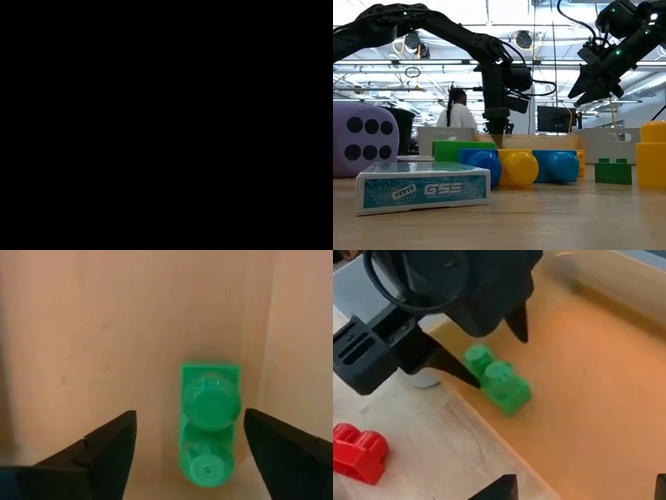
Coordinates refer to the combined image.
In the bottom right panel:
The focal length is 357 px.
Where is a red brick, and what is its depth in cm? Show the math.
Pixel: (346, 450)
Edges: (338, 472), (355, 426)
Size in the image = √((355 - 338)² + (472 - 426)²) = 49 px
Physical size ≈ 4.3 cm
Depth = focal length · physical size / size in the image = 357 · 4.3 / 49 = 31.3 cm
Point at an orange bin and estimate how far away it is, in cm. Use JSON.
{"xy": [661, 371], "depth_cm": 30.6}
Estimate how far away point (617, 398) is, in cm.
30.1
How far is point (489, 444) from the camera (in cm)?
30.5
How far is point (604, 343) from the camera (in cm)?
33.6
